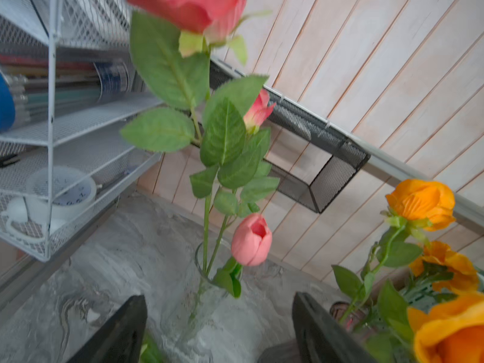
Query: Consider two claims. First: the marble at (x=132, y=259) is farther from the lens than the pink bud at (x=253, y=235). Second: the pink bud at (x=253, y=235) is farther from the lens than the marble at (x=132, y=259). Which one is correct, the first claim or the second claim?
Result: The first claim
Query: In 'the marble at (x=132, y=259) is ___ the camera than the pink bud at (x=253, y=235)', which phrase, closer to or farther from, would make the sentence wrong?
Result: Closer to
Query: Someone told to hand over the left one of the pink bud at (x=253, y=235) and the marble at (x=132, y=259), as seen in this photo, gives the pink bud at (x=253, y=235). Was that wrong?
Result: Yes
